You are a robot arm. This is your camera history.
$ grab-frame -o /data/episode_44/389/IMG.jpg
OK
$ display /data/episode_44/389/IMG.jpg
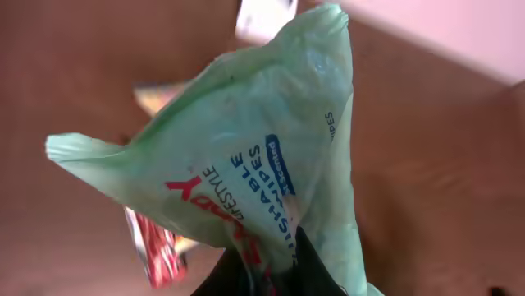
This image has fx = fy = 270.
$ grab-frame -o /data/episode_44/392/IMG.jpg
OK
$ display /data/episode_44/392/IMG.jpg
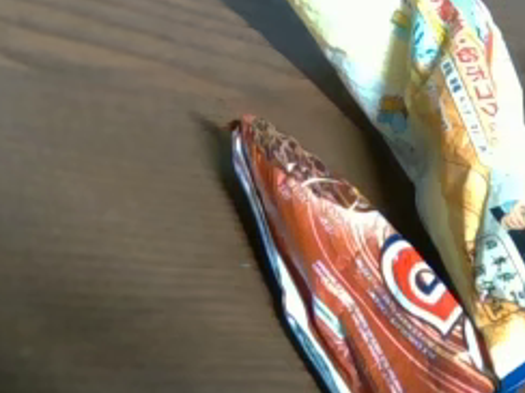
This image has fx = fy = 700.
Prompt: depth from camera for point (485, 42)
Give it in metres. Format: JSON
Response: {"estimate_m": 0.246}

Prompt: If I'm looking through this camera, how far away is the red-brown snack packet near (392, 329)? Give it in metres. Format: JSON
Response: {"estimate_m": 0.216}

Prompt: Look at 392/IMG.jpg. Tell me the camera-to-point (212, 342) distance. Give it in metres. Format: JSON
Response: {"estimate_m": 0.221}

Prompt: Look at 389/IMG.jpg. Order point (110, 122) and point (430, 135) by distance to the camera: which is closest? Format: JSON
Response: {"estimate": "point (110, 122)"}

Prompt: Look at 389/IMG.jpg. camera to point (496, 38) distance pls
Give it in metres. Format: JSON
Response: {"estimate_m": 0.585}

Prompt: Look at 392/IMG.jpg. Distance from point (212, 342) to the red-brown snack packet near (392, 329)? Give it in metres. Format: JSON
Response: {"estimate_m": 0.057}

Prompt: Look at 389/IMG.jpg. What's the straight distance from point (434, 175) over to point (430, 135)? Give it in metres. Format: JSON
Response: {"estimate_m": 0.086}

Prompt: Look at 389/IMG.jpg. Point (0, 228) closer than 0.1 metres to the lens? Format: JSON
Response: {"estimate": false}

